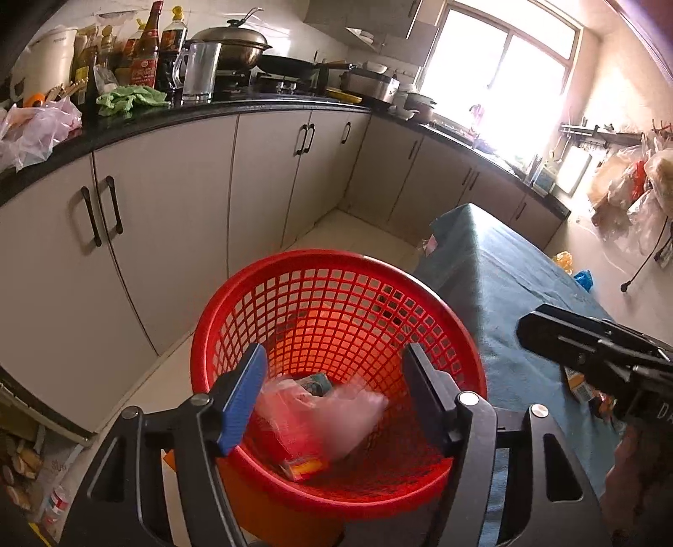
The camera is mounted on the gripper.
Q1. Report the depth value at pixel x=352, y=226. Measure in millimetres. No need to be exact.
A1. 1702 mm.

Q2. Between pixel x=195, y=280 and pixel x=547, y=264, what's closest to the camera?
A2. Pixel x=547, y=264.

Q3. Between pixel x=369, y=299 and pixel x=454, y=112, which is at greater depth?
A3. Pixel x=454, y=112.

Q4. Estimate depth: pixel x=336, y=362. Measure in millimetres. No need to be exact.
A4. 271 mm.

Q5. Any idea how far pixel x=336, y=362 is from pixel x=352, y=226? Measure in millimetres. No need to be exact.
A5. 1502 mm.

Q6. How far apart, point to point, are pixel x=369, y=299 and pixel x=454, y=112? Measure in millimetres. No need to be exact.
A6. 2107 mm.

Q7. please estimate depth for pixel x=313, y=195
Measure in millimetres. No need to be exact.
A7. 1286 mm.

